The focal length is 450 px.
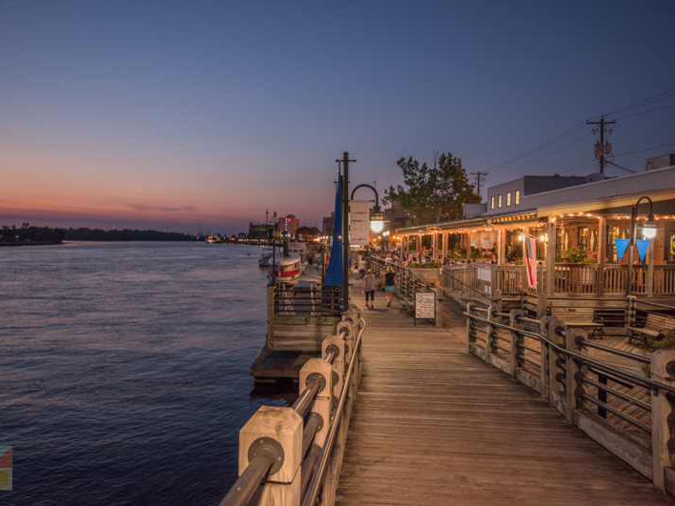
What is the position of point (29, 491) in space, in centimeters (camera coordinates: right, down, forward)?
(-721, 557, 1040)

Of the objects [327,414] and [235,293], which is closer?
[327,414]

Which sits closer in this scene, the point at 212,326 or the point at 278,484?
the point at 278,484

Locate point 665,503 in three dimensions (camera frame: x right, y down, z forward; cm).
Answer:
(317, 242, 436)

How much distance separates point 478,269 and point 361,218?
949 centimetres

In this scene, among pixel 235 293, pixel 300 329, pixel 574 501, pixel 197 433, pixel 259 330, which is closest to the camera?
pixel 574 501

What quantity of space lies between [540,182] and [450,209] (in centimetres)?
1958

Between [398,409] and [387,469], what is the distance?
209 cm

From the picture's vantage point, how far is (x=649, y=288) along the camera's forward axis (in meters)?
15.9

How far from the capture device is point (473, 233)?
32952mm

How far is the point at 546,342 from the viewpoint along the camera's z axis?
7.23 m

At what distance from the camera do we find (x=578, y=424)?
630cm

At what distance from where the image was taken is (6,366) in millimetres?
20125

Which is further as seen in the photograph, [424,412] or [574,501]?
[424,412]

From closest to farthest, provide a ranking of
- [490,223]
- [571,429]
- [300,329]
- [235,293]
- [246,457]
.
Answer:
[246,457]
[571,429]
[300,329]
[490,223]
[235,293]

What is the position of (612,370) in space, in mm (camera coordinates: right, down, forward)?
(3277, 1399, 5377)

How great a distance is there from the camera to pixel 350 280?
32.9 metres

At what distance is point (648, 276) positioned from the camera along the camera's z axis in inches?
625

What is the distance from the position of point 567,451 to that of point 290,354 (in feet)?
36.6

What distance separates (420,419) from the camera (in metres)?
6.67

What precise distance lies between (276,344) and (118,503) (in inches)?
271

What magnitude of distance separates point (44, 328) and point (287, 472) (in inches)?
1311

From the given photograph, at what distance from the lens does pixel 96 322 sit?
3126 cm
